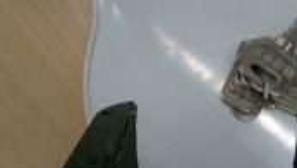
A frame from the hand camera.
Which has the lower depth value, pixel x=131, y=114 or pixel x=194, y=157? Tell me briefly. Pixel x=131, y=114 is closer to the camera.
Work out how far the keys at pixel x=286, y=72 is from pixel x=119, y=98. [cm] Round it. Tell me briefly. About 8 centimeters.
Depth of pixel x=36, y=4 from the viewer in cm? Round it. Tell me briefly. 21 centimeters, roughly.
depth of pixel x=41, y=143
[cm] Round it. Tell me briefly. About 19 centimeters.
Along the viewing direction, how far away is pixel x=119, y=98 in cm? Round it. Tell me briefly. Pixel x=119, y=98 sits about 18 centimeters away.
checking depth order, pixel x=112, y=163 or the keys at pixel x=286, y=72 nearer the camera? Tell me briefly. Pixel x=112, y=163 is closer to the camera.
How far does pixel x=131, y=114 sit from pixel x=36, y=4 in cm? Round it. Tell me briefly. Somewhere around 14 centimeters.
